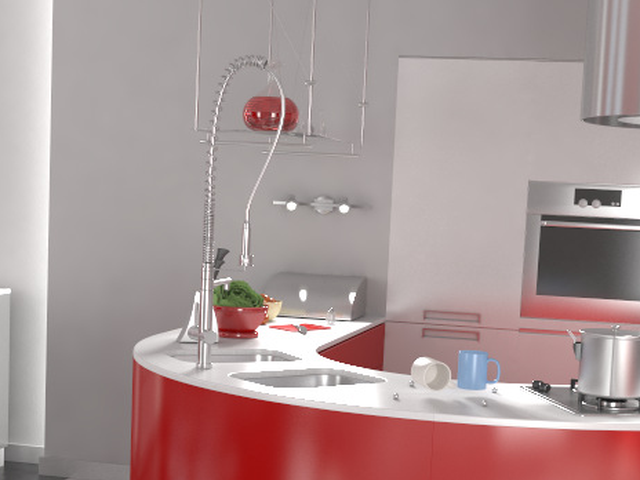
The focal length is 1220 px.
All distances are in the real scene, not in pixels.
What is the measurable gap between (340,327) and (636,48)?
2.10m

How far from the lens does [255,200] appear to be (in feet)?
18.4

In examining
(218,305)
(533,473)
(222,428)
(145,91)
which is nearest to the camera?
(533,473)

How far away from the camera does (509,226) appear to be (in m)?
5.35

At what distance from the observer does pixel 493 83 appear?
5351 mm

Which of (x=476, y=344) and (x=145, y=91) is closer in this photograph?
(x=476, y=344)

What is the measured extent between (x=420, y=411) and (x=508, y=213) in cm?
245

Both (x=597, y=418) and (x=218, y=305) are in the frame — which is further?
(x=218, y=305)

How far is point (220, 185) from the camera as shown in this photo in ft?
18.6

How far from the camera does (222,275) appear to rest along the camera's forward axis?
5.67 m

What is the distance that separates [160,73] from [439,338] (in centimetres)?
176

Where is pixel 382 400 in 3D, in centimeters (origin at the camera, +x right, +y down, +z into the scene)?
(16, 42, 318)

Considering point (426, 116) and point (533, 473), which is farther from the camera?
point (426, 116)

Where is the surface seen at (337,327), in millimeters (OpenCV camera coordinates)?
(70, 356, 4952)

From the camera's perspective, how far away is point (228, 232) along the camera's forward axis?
18.6 ft

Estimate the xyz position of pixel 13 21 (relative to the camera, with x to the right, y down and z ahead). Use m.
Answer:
(-1.50, -1.06, 6.12)

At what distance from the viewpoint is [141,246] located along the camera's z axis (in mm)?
5764

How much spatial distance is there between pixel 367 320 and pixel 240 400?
2.06 meters

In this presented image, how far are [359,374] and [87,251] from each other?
250 cm

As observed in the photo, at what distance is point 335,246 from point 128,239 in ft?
3.27

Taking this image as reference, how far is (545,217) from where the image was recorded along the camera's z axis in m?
5.31

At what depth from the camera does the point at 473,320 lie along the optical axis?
5.40 metres

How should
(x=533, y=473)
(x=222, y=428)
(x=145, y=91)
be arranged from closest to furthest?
1. (x=533, y=473)
2. (x=222, y=428)
3. (x=145, y=91)
